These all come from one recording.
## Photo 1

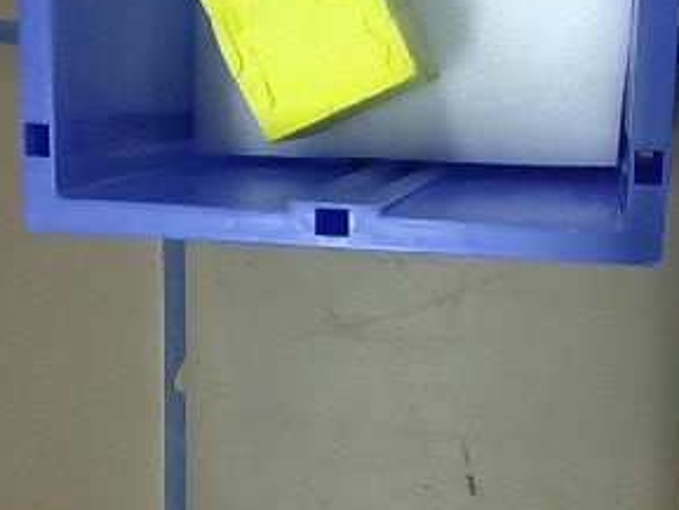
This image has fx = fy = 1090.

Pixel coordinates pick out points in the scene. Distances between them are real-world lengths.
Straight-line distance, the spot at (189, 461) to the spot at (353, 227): 0.22 m.
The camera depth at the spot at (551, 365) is 0.46 m.
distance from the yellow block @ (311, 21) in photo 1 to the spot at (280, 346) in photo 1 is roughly 0.17 m
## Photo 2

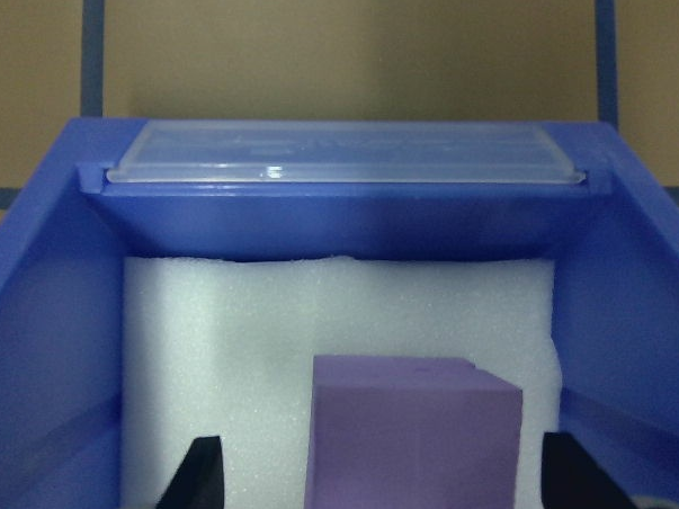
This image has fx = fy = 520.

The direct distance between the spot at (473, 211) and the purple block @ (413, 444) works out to 0.08 m.
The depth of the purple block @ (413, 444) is 0.14 m.
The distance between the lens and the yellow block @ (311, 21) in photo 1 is 0.37 m.
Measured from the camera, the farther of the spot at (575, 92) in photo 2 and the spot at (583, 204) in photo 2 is the spot at (575, 92) in photo 2.
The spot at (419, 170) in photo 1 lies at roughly 0.43 m from the camera.
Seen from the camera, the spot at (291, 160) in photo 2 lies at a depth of 0.17 m.
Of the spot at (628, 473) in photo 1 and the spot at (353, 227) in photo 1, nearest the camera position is the spot at (353, 227) in photo 1.
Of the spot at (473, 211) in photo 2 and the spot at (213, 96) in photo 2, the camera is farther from the spot at (213, 96) in photo 2.
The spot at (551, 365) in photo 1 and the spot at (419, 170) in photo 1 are 0.11 m apart.
